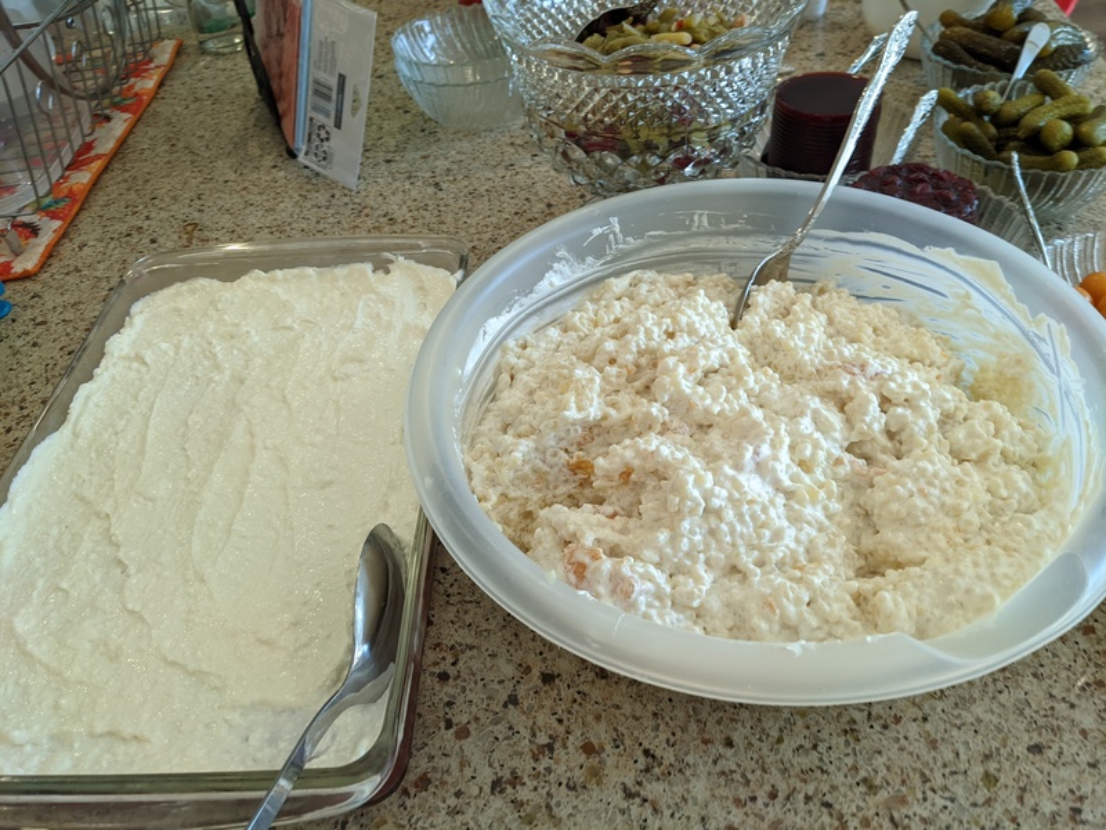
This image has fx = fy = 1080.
Straight-line distance, the point at <856, 661> to the metal serving spoon at <841, 161>: 27.5 cm.
Looking through the camera, the metal serving spoon at <841, 161> is about 55.4 cm away.
The point at <856, 661> has a depth from the camera of 39.3 cm.
The camera depth at the point at <285, 342> is 62.4 cm.
Straight-line distance, the point at <466, 648> to the point at <285, 342>: 23.1 cm.
